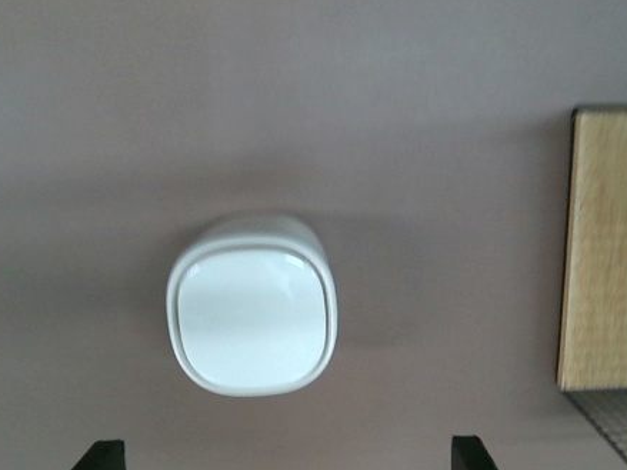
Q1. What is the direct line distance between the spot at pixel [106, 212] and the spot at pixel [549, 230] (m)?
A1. Roughly 0.447 m in a straight line.

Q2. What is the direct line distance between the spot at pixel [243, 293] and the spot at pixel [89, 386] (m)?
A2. Roughly 0.274 m in a straight line.

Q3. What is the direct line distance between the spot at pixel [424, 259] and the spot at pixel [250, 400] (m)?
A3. Roughly 0.242 m in a straight line.

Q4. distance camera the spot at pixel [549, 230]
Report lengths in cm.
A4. Estimated at 55.7 cm.

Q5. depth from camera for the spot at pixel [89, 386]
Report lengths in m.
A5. Its depth is about 0.590 m.

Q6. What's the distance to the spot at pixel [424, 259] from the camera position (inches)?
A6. Around 22.2 in.

